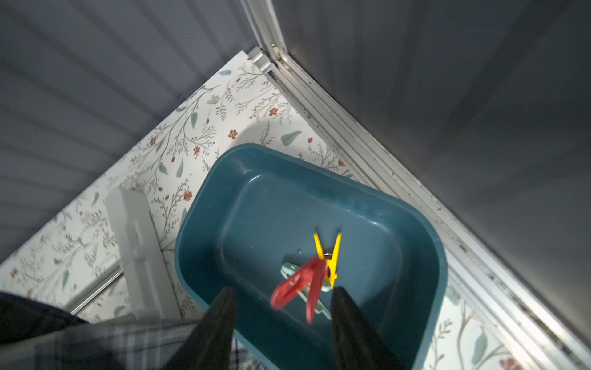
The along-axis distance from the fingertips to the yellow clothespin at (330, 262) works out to 10.5 centimeters.
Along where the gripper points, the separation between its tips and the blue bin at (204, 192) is 15.1 centimeters.
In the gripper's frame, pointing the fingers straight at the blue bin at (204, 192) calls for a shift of 9.9 centimeters left and 3.3 centimeters down.
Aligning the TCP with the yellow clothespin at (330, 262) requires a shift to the right.
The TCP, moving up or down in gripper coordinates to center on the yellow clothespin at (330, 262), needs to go 8.8 centimeters down.
